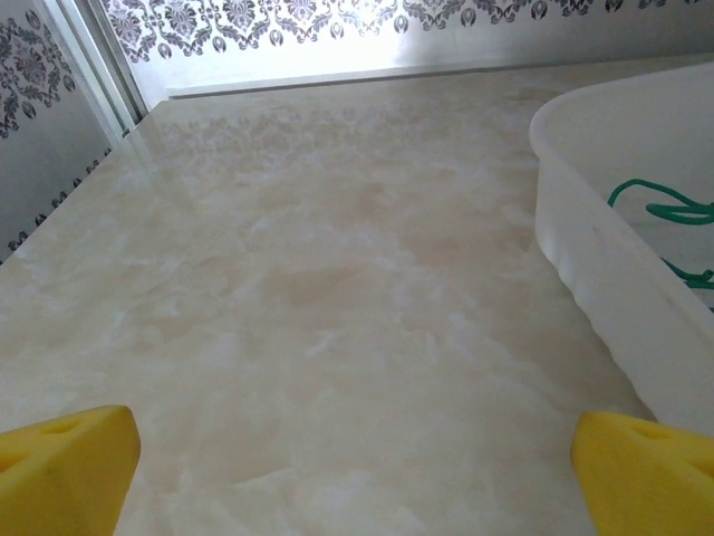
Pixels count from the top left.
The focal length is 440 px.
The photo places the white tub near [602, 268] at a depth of 6.6 inches.
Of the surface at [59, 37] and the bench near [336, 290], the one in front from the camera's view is the bench near [336, 290].
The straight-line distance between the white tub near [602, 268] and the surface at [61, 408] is 9.4 inches.
